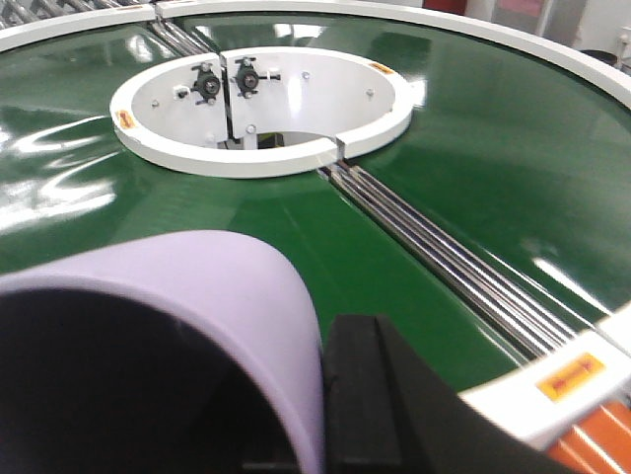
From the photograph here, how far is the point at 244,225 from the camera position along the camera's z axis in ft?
2.395

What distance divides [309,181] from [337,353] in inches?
29.32

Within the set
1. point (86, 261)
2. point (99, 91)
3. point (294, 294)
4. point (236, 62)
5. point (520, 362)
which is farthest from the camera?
point (236, 62)

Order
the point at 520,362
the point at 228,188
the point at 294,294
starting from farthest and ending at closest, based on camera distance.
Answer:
the point at 228,188
the point at 520,362
the point at 294,294

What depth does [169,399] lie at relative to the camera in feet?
0.491

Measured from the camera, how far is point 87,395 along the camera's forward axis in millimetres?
127

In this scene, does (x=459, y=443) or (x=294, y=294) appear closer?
(x=459, y=443)

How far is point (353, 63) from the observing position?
121.4 cm

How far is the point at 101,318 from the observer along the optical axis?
0.131 meters

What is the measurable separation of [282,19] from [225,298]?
167.8cm

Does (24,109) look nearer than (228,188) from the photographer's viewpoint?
No

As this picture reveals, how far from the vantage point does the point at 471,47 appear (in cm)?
142.1

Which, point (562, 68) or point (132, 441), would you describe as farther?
point (562, 68)

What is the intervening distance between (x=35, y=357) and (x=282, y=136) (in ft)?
4.268

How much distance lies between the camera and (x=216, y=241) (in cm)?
12.5

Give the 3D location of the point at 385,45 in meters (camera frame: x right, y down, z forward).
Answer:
(0.210, -0.503, 1.421)

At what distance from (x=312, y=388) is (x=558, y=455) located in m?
0.448

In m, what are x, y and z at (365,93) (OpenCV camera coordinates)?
(0.128, -0.313, 1.211)

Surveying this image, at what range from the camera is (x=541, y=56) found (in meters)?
1.351

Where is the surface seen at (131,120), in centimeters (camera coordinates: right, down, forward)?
(-33.9, -18.3, 91.4)

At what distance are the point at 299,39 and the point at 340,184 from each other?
0.782m

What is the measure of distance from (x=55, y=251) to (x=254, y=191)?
11.88 inches

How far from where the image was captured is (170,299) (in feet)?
0.257
